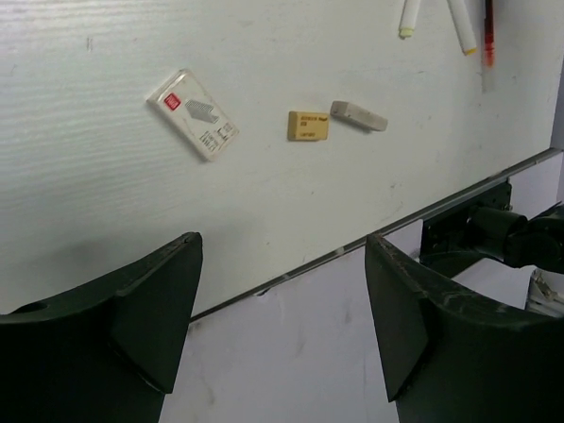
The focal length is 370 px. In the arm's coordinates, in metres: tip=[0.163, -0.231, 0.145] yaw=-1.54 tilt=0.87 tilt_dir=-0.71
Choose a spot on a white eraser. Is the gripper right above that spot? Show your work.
White eraser: pixel (183, 102)
Spot straight below the gripper: (165, 180)
Offset right in the picture ≈ 0.011 m
Offset up in the picture ≈ 0.052 m
Picture right, in the arm's axes = (cos(yaw), sin(yaw)) = (cos(-1.54), sin(-1.54)) = (0.031, -1.000)
Picture up, in the arm's axes = (-sin(yaw), cos(yaw)) = (1.000, 0.031)
Move = offset right × picture right + offset up × picture up = 0.011 × (0.031, -1.000) + 0.052 × (1.000, 0.031) = (0.052, -0.009) m
Goal = tip + move = (0.163, -0.231) + (0.052, -0.009) = (0.215, -0.240) m
Length of the move = √(0.052² + (-0.009)²) = 0.053 m
Lined up (within 0.02 m)? 0.053 ≥ 0.02, so no
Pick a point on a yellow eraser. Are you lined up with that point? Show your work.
Yellow eraser: pixel (305, 126)
Spot straight below the gripper: (165, 180)
Offset right in the picture ≈ 0.110 m
Offset up in the picture ≈ 0.031 m
Picture right, in the arm's axes = (cos(yaw), sin(yaw)) = (cos(-1.54), sin(-1.54)) = (0.031, -1.000)
Picture up, in the arm's axes = (-sin(yaw), cos(yaw)) = (1.000, 0.031)
Move = offset right × picture right + offset up × picture up = 0.110 × (0.031, -1.000) + 0.031 × (1.000, 0.031) = (0.034, -0.109) m
Goal = tip + move = (0.163, -0.231) + (0.034, -0.109) = (0.197, -0.340) m
Length of the move = √(0.034² + (-0.109)²) = 0.114 m
Lined up (within 0.02 m)? 0.114 ≥ 0.02, so no
